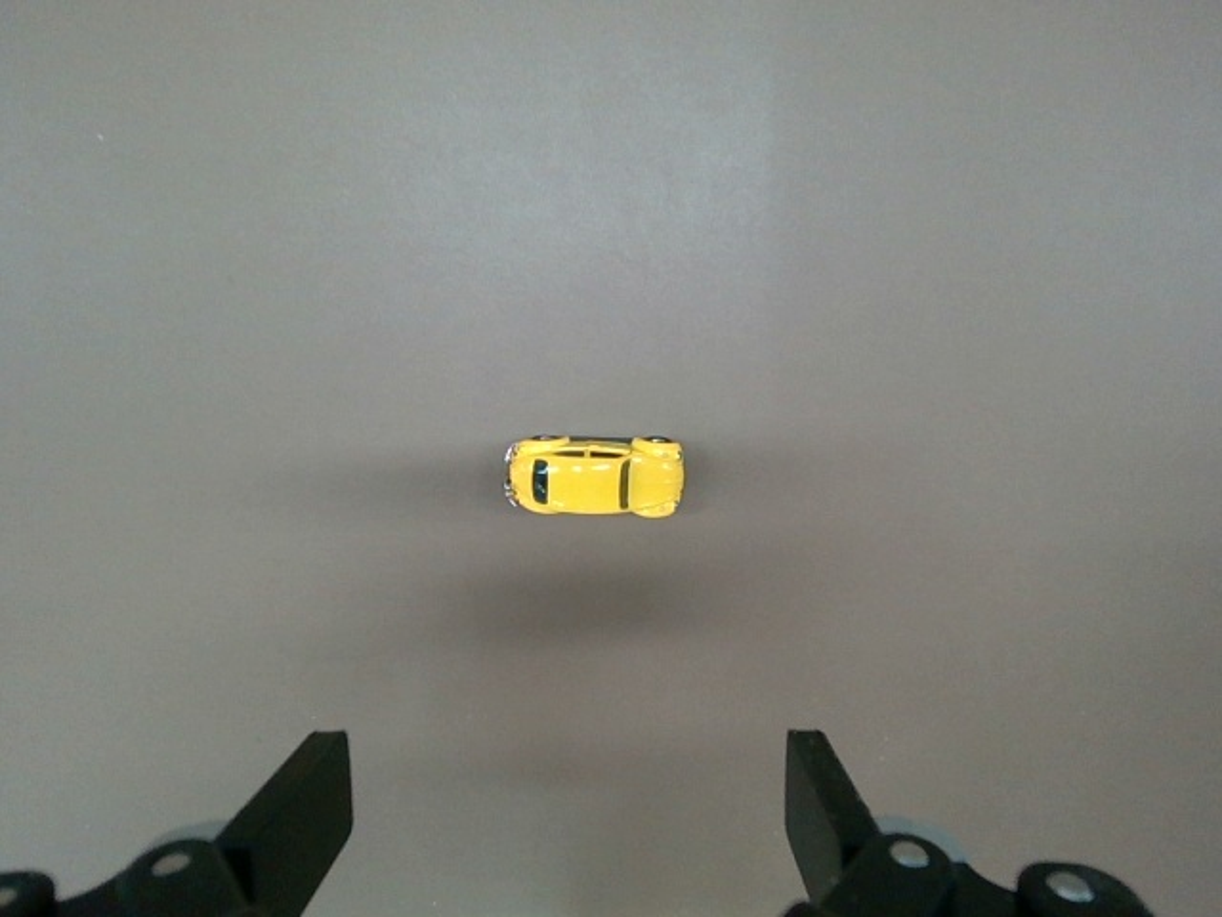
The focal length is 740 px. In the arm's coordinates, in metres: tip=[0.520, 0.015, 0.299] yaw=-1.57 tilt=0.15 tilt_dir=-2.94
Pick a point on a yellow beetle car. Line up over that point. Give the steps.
Yellow beetle car: at (592, 476)
Where the gripper would land: (584, 463)
Error right in the picture: about 0.004 m
Error up in the picture: about -0.008 m
Picture right, in the arm's axes = (cos(yaw), sin(yaw)) = (cos(-1.57), sin(-1.57)) = (0.001, -1.000)
Picture up, in the arm's axes = (-sin(yaw), cos(yaw)) = (1.000, 0.001)
Move = error right * picture right + error up * picture up = 0.004 * (0.001, -1.000) + (-0.008) * (1.000, 0.001) = (-0.008, -0.004) m
New position = tip + move = (0.520, 0.015) + (-0.008, -0.004) = (0.512, 0.011) m
Distance to move = sqrt((-0.008)^2 + (-0.004)^2) = 0.009 m
Lined up before moving (within 0.02 m)? 0.009 < 0.02, so yes
